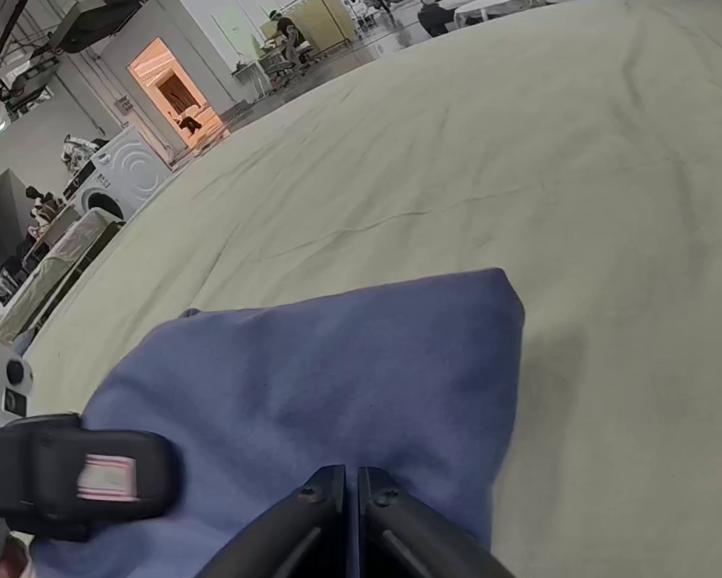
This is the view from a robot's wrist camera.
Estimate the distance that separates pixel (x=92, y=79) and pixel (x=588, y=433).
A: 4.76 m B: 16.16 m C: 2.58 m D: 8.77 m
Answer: D
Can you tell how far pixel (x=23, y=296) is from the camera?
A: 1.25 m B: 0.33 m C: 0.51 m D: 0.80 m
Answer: A
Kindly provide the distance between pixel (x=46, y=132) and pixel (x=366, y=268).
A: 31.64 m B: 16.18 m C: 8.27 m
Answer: C
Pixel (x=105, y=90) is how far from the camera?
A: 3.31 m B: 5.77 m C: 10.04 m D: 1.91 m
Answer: B
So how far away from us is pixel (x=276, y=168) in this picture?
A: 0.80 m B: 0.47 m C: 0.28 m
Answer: B
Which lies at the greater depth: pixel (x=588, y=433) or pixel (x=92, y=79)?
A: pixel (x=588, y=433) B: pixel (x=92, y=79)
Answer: B
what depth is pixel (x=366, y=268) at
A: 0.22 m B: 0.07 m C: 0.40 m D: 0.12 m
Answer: A
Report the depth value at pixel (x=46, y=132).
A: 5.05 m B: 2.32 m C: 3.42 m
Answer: A
